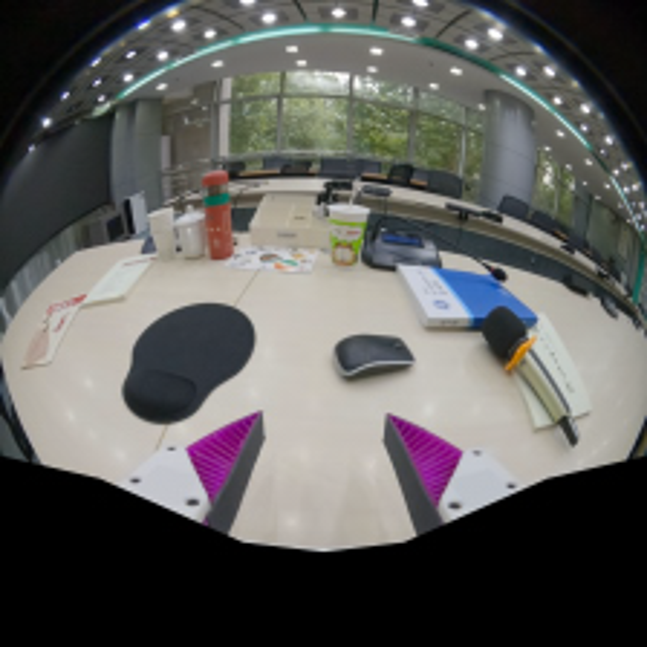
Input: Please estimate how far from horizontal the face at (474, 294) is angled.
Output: 2 deg
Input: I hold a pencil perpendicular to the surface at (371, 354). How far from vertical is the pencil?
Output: 5 deg
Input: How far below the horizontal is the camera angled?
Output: 38 deg
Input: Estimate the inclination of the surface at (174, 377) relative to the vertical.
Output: 78 deg
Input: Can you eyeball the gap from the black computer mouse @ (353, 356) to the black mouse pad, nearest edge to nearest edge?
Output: 11.1 cm
